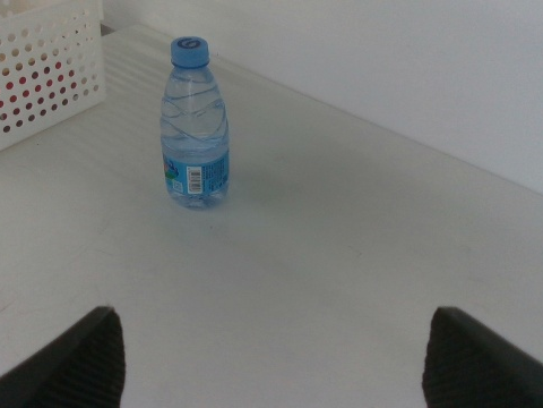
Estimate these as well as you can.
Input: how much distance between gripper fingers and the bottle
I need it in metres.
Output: 0.357 m
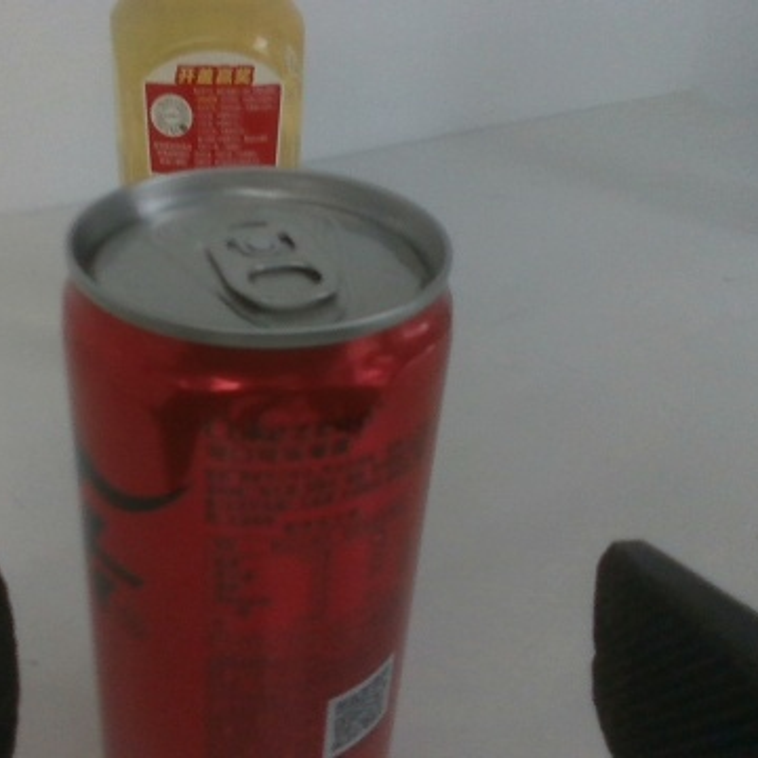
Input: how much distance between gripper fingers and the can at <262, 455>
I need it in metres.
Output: 0.022 m
